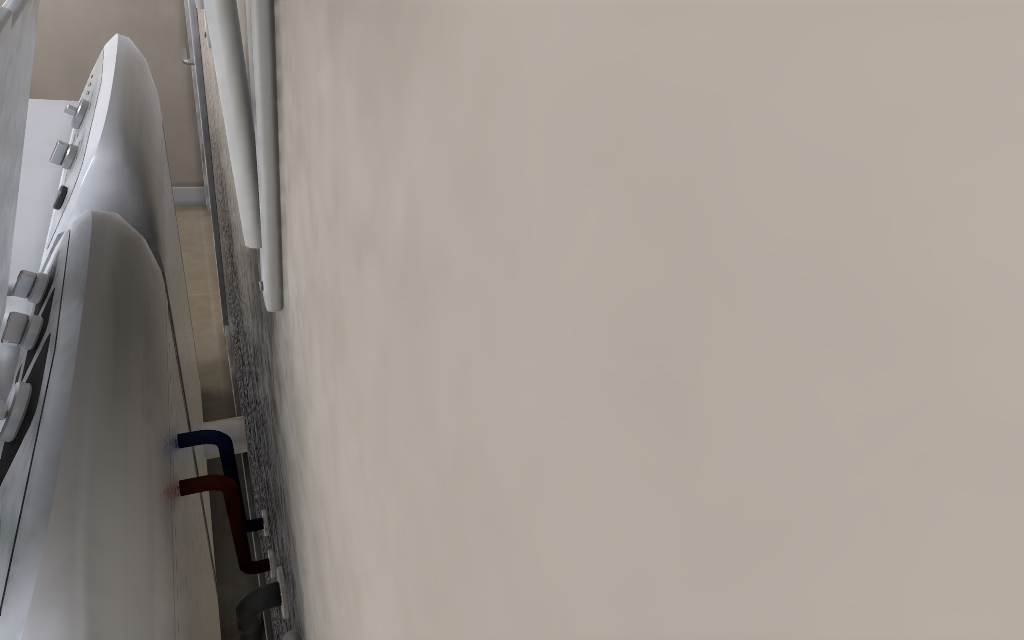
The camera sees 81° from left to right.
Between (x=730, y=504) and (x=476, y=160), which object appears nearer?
(x=730, y=504)

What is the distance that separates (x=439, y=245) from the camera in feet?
0.424

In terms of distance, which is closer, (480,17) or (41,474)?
(480,17)

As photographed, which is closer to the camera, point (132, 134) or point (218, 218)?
point (132, 134)

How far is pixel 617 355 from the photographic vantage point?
0.076 m

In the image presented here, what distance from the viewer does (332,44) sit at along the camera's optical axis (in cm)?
20.1

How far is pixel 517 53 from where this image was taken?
9.1 cm

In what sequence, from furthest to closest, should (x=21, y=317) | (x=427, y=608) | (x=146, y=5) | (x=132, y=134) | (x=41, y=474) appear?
1. (x=146, y=5)
2. (x=132, y=134)
3. (x=21, y=317)
4. (x=41, y=474)
5. (x=427, y=608)

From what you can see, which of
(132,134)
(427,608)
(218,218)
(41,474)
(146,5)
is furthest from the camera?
(146,5)

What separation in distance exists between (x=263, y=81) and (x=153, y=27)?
2612 mm

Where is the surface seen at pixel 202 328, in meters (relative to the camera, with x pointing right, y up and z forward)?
(-1.125, -0.031, 2.180)

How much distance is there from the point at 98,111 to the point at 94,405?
67.5 centimetres

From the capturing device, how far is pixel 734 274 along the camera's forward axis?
0.189 ft

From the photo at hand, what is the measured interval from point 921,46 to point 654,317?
3.5 centimetres

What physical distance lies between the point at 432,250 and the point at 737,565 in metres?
0.092

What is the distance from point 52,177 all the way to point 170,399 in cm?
62.1

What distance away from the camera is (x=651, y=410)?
0.233ft

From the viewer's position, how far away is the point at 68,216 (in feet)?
2.752

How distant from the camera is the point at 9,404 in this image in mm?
554

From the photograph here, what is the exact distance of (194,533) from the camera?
0.924 m

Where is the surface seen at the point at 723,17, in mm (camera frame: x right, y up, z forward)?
(20, 28, 56)

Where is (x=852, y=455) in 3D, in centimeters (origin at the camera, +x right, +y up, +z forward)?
(2.8, -1.1, 4.9)

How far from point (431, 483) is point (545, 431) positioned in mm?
68
